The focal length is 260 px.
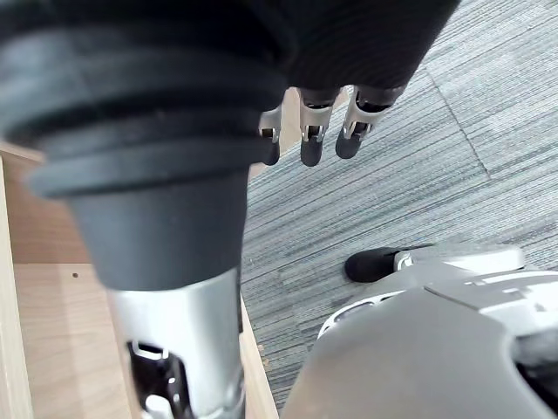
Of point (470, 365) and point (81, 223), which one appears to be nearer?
point (81, 223)

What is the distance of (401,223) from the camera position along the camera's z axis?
1.824 ft

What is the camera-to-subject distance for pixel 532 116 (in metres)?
0.496

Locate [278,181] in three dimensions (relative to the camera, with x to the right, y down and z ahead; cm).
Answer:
(1.6, -10.1, 67.6)

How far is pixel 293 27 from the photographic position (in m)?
0.057

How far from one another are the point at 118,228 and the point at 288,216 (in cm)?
60.3

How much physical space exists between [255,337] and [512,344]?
2.019 ft

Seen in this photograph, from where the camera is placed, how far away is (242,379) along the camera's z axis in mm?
79

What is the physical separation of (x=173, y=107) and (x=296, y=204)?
0.604 meters

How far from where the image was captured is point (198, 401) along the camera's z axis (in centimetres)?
6.4

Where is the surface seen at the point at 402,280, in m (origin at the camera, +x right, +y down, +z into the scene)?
(0.104, 0.049, 0.210)

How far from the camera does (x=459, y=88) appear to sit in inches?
21.67

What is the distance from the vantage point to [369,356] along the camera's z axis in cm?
10.4

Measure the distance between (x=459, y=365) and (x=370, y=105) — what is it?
109 millimetres

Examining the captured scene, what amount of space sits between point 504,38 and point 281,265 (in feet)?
2.242

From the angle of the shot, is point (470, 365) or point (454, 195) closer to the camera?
point (470, 365)

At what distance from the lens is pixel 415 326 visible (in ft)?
0.356

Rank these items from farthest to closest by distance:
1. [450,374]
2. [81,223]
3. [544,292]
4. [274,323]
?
1. [274,323]
2. [544,292]
3. [450,374]
4. [81,223]

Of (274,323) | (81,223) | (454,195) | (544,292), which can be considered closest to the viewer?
(81,223)

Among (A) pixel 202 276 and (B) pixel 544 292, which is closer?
(A) pixel 202 276

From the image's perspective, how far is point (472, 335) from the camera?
92 mm

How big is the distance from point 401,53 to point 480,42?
711 millimetres

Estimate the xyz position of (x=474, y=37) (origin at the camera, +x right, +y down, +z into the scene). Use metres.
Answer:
(0.435, -0.392, 0.552)
